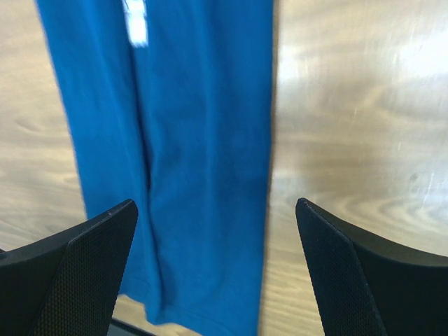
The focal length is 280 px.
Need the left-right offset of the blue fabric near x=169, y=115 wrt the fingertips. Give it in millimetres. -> 39 millimetres to the left
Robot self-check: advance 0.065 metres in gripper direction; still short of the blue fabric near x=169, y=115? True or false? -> true
